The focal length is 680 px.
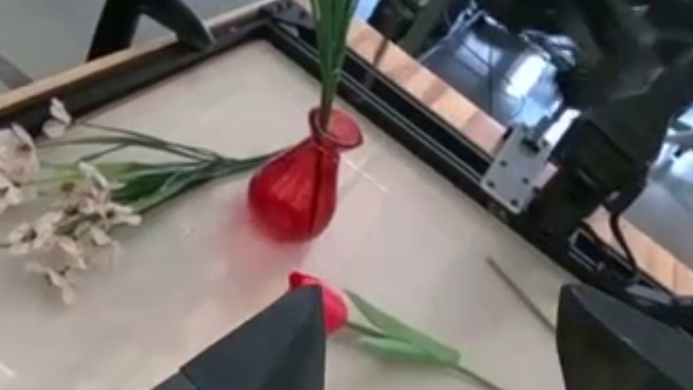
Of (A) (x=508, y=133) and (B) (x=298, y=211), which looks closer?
(B) (x=298, y=211)

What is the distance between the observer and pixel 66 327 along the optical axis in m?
0.41

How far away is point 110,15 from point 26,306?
33.7cm

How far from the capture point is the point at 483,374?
0.54m

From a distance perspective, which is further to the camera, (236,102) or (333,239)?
(236,102)

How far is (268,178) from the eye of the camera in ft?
1.71

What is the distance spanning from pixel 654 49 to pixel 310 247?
0.30 m

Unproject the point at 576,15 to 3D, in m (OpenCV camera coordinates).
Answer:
(0.124, -0.097, 0.363)

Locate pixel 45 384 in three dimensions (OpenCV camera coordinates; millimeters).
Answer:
(-164, 103, 377)

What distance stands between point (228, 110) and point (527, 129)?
396mm

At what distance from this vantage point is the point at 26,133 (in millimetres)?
438

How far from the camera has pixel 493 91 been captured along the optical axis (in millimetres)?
2924

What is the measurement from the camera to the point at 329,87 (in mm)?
454

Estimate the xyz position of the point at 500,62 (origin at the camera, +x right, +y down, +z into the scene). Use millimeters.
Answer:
(729, -627, 3199)

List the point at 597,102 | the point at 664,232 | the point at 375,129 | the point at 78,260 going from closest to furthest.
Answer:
the point at 597,102 → the point at 78,260 → the point at 375,129 → the point at 664,232

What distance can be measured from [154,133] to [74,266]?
0.522ft

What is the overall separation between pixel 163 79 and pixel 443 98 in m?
0.37

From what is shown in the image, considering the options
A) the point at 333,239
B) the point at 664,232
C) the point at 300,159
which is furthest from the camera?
the point at 664,232

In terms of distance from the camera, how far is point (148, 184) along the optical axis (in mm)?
477

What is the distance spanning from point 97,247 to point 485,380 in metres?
0.31

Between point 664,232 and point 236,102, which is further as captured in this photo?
point 664,232

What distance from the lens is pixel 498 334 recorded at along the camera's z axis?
0.58 m

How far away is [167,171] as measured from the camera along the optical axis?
500mm
